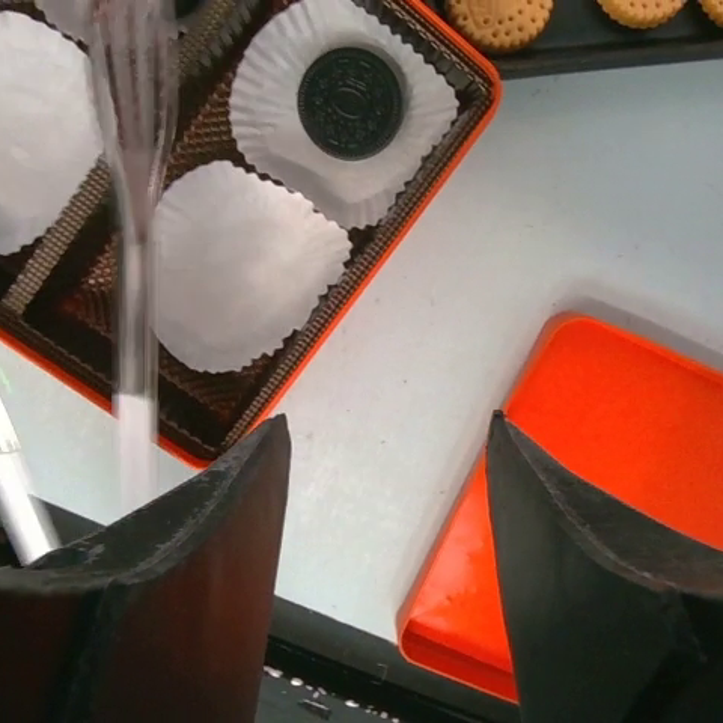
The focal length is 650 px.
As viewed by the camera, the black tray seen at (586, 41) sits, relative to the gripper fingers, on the right.
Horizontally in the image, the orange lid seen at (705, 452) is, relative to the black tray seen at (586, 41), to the right.
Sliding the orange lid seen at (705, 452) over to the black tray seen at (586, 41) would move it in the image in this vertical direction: up.
